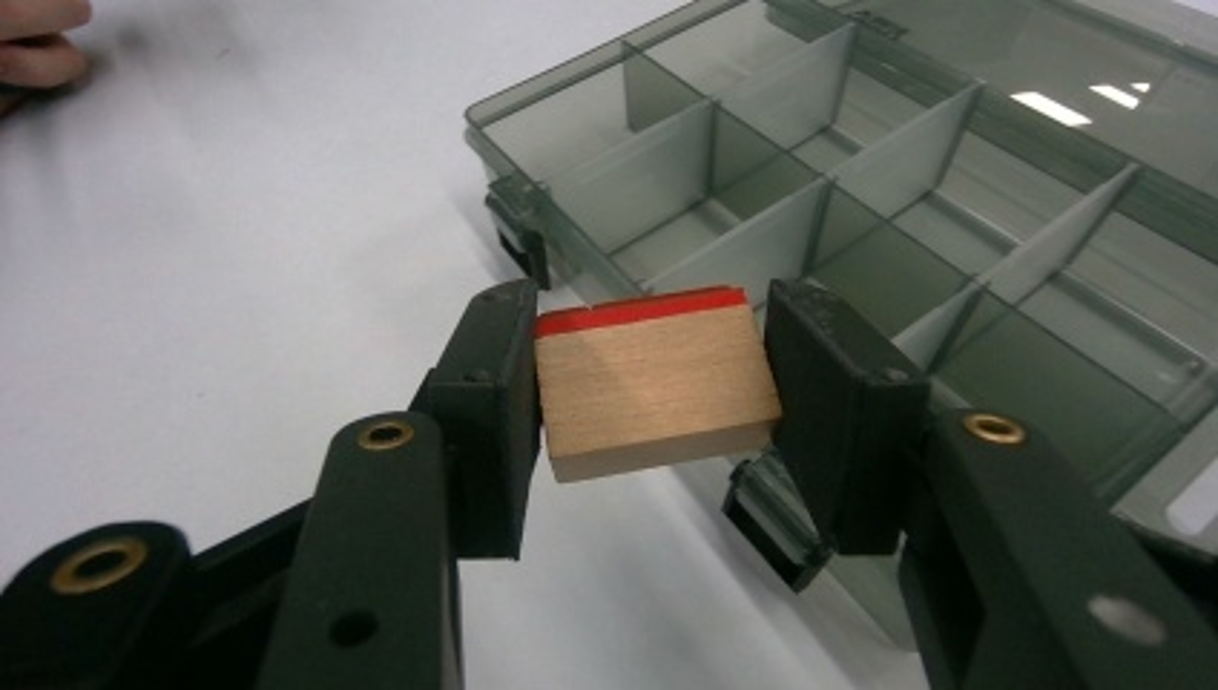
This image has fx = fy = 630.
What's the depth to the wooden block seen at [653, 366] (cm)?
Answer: Around 9.6 centimetres
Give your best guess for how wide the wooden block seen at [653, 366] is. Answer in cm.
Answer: Around 3.4 centimetres
